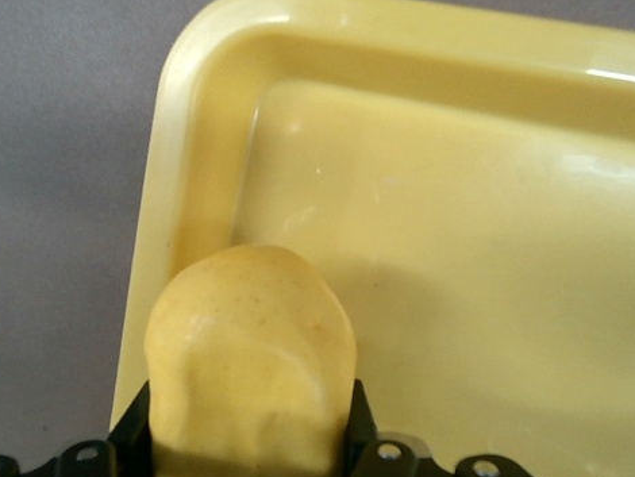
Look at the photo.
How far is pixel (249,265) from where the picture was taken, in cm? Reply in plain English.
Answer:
Approximately 14.1 centimetres.
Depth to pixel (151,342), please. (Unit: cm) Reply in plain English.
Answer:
It's 13.2 centimetres away.
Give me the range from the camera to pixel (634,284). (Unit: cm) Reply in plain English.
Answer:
It's 17.3 centimetres away.
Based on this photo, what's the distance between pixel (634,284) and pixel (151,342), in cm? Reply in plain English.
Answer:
Close to 15.0 centimetres.
